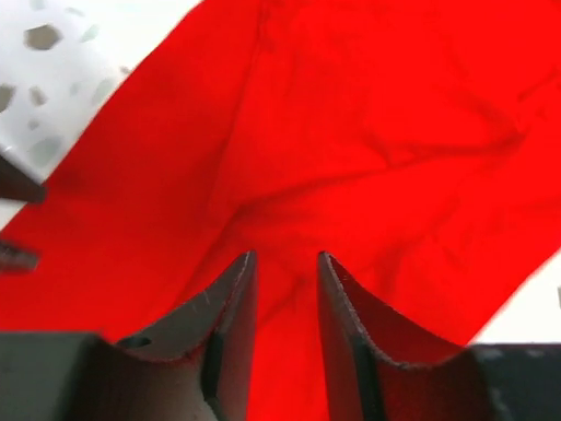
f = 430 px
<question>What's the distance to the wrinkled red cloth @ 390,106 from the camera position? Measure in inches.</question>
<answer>~9.6in.</answer>
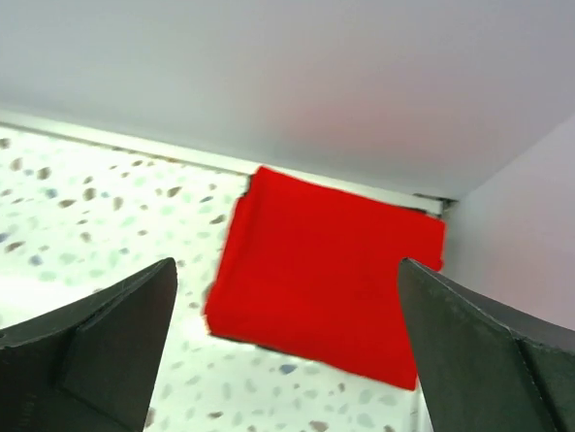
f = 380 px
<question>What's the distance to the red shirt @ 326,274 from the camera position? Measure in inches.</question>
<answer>~18.5in.</answer>
